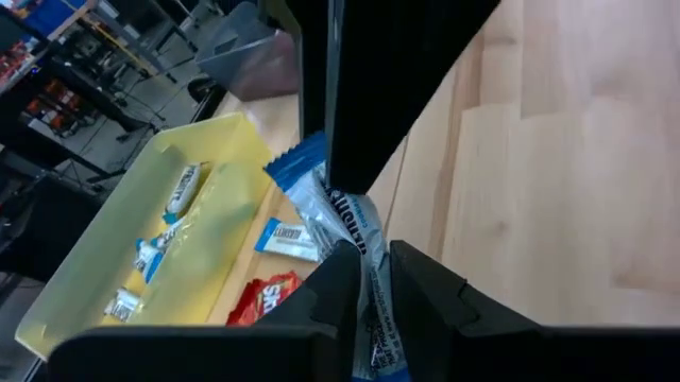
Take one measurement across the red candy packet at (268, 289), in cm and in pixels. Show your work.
Physical size ≈ 6.3 cm
Edge pixels: (227, 320), (293, 272)
Apparent size = √((293 - 227)² + (320 - 272)²) = 82 px
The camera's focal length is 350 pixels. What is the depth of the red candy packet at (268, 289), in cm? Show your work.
Depth = focal length × physical size / apparent size = 350 × 6.3 / 82 = 26.9 cm
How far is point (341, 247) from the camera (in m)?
0.10
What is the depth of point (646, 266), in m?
0.17
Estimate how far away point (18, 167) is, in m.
2.35
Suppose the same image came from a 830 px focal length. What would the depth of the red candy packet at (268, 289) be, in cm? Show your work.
Depth = focal length × physical size / apparent size = 830 × 6.3 / 82 = 63.8 cm
